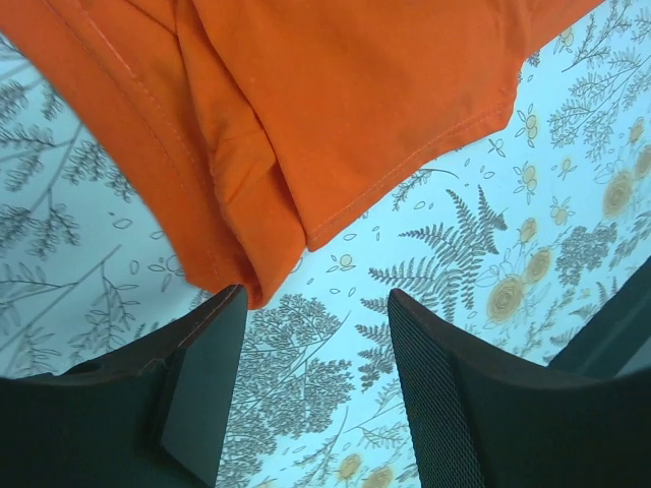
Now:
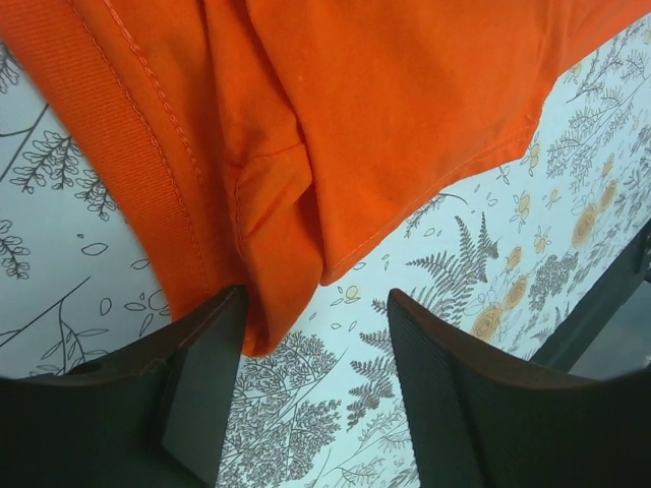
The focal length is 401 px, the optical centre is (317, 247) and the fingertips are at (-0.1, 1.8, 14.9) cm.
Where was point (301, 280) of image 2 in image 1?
[286, 244]
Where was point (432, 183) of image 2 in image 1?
[404, 157]
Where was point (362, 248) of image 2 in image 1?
[340, 217]
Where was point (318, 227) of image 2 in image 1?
[291, 197]
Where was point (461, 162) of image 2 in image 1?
[433, 137]
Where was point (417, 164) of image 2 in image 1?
[380, 140]
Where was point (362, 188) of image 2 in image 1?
[328, 164]
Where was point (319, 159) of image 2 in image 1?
[278, 139]
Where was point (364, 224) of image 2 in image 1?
[337, 194]
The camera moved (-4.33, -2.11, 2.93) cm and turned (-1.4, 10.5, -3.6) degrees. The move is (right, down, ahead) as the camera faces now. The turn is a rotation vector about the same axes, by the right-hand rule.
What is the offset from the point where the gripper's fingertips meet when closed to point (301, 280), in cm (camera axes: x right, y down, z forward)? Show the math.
Same point in image 1: (286, 244)
Lens distortion: small
With the camera's turn undone = (286, 244) rotated by (1.4, -10.5, 3.6) degrees = (211, 230)
Parallax in x = 211 - 301 = -90 px
Pixels from centre = 211 - 317 = -106 px
Depth = (focal length × move right - pixels from centre × move ahead) / parallax = (401 × (-4.33) - (-106) × 2.93) / (-90) = (-1736.33 - (-310.58)) / (-90) = -1425.75 / (-90) = 15.8 cm
Right of the camera = (x - centre x) × depth / focal length = (301 - 317) × 15.8 / 401 = -0.6 cm
Down from the camera = (y - centre y) × depth / focal length = (280 - 247) × 15.8 / 401 = 1.3 cm
From the fingertips = (right, down, depth) - fingertips = (-0.6, 1.3, 15.8) - (-0.1, 1.8, 14.9) = (-0.5, -0.5, 0.9) cm
Between the fingers? maybe
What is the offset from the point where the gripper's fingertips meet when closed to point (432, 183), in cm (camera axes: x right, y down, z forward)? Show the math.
Same point in image 1: (404, 157)
Lens distortion: small
With the camera's turn undone = (404, 157) rotated by (1.4, -10.5, 3.6) degrees = (335, 152)
Parallax in x = 335 - 432 = -97 px
Pixels from centre = 335 - 317 = 18 px
Depth = (focal length × move right - pixels from centre × move ahead) / parallax = (401 × (-4.33) - 18 × 2.93) / (-97) = (-1736.33 - 52.74) / (-97) = -1789.07 / (-97) = 18.4 cm
Right of the camera = (x - centre x) × depth / focal length = (432 - 317) × 18.4 / 401 = 5.3 cm
Down from the camera = (y - centre y) × depth / focal length = (183 - 247) × 18.4 / 401 = -2.9 cm
From the fingertips = (right, down, depth) - fingertips = (5.3, -2.9, 18.4) - (-0.1, 1.8, 14.9) = (5.4, -4.7, 3.5) cm
Between the fingers? no
